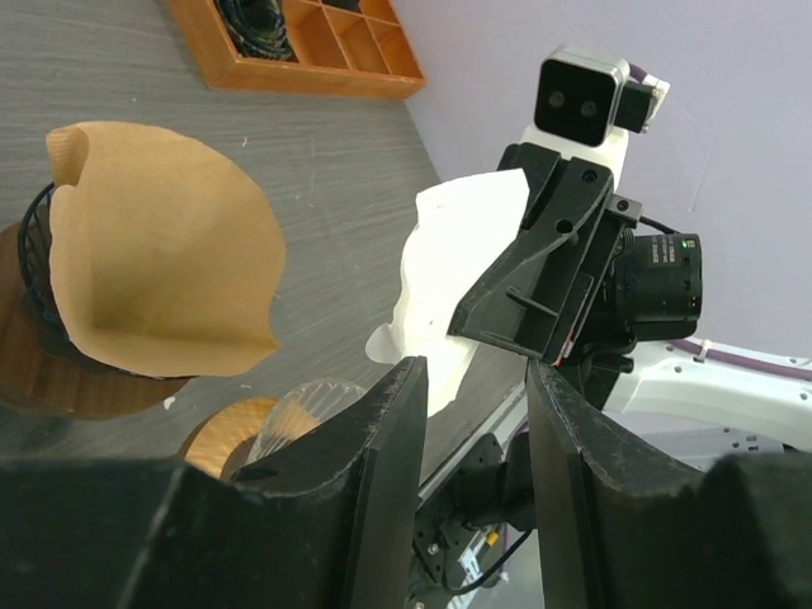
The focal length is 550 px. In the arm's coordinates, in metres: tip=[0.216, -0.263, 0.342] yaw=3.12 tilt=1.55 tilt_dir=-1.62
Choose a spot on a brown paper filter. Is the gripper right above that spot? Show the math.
Brown paper filter: at (166, 254)
Spot straight below the gripper: (25, 558)
Gap right in the image: about -0.045 m (as if seen from straight overhead; perspective puts the point's pixel right of the landing spot)
Gap up in the image: about 0.100 m
Image right, in the arm's axes = (cos(yaw), sin(yaw)) = (cos(3.12), sin(3.12)) = (-1.000, 0.022)
Image up, in the arm's axes = (-sin(yaw), cos(yaw)) = (-0.022, -1.000)
Move = gap right * image right + gap up * image up = -0.045 * (-1.000, 0.022) + 0.100 * (-0.022, -1.000) = (0.043, -0.101) m
New position = tip + move = (0.216, -0.263) + (0.043, -0.101) = (0.259, -0.364) m
Distance to move = sqrt(0.043^2 + (-0.101)^2) = 0.110 m
Lined up (within 0.02 m)? 0.110 >= 0.02, so no
